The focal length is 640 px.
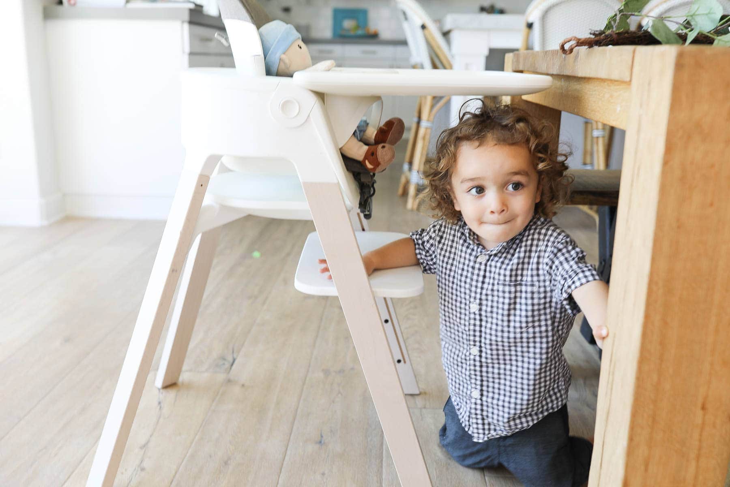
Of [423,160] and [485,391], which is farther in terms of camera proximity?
[423,160]

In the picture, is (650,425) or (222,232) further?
(222,232)

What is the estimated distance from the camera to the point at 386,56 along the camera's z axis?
5078mm

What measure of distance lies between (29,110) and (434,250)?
205 centimetres

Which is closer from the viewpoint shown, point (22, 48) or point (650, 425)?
point (650, 425)

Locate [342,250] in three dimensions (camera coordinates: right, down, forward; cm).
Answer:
(-3, 1, 87)

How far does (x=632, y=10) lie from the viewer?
86 cm

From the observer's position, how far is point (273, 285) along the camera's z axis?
6.37ft

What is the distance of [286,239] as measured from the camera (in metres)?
2.45

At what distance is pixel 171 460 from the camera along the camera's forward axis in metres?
1.09

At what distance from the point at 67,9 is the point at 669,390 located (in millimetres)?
2591

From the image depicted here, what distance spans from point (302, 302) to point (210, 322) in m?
0.27

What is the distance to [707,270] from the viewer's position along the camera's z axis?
590mm

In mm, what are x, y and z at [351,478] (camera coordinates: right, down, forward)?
(-22, 386, 1057)

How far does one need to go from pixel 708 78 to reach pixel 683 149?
6 cm

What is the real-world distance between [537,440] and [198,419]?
2.04ft

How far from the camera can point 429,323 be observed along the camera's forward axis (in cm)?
170

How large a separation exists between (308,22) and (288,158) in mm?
4959

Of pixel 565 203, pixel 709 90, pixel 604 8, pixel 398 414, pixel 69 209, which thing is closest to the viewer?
pixel 709 90

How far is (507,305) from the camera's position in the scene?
38.8 inches

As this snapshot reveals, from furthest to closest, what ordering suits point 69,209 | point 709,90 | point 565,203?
point 69,209 > point 565,203 > point 709,90

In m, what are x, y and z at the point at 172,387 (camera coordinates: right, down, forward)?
(-0.40, 0.30, 1.33)

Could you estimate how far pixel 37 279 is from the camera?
1922 mm
